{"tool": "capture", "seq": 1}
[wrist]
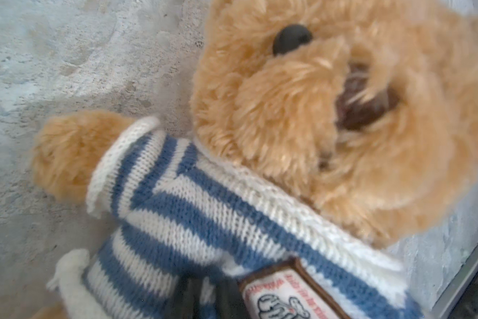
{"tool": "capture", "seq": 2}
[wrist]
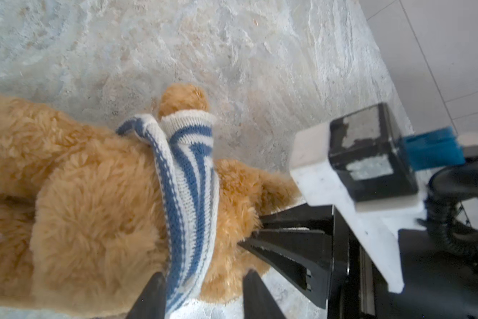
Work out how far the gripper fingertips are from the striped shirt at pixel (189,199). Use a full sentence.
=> From the fingertips, the distance to the striped shirt at pixel (189,199) comes to 6.5 cm.
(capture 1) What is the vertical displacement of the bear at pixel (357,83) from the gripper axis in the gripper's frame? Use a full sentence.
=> Relative to where the jaws point in the wrist view, the bear at pixel (357,83) is 7.1 cm up.
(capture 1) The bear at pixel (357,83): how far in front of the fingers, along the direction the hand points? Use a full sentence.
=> Counting only the direction the gripper points, the bear at pixel (357,83) is ahead of the jaw tips by 0.9 cm.
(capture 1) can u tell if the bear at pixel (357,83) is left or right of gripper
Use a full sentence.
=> The bear at pixel (357,83) lies to the gripper's right.
